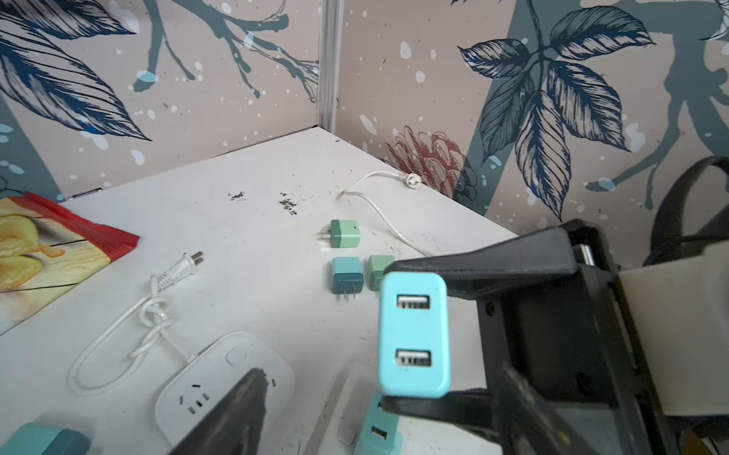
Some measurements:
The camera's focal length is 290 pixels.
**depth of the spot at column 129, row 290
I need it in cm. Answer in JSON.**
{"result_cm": 37.4}

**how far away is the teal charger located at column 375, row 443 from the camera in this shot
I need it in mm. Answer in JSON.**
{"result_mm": 225}

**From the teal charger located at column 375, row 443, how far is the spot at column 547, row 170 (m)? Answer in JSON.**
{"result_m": 0.533}

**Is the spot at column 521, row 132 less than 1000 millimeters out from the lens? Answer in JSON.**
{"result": true}

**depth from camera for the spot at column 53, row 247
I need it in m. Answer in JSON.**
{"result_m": 0.360}

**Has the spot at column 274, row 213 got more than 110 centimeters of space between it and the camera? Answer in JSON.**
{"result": false}

